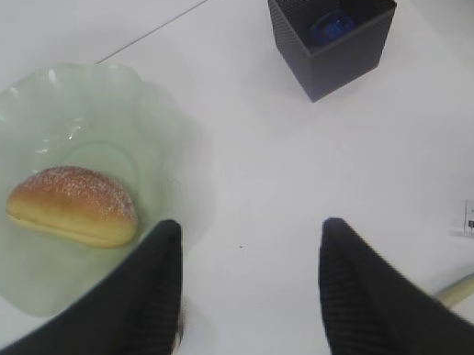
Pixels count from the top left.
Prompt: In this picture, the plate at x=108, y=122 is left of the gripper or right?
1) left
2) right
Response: 1)

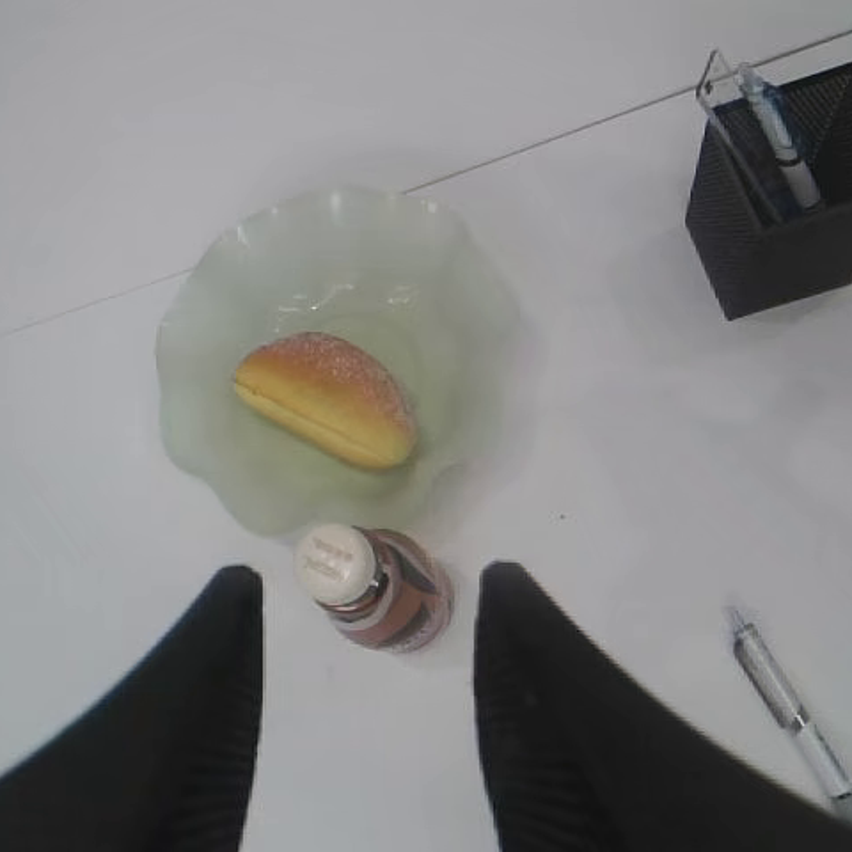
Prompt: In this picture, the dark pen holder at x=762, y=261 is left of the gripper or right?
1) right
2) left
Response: 1)

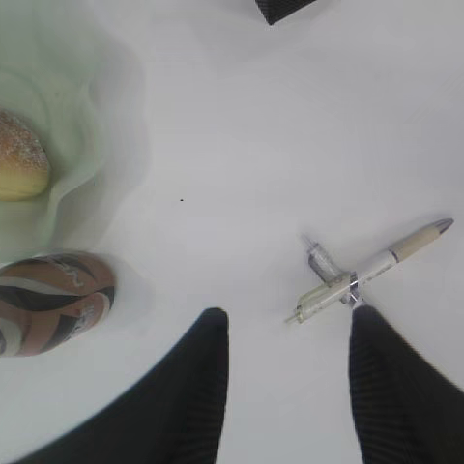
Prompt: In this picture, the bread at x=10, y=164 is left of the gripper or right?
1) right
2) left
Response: 2)

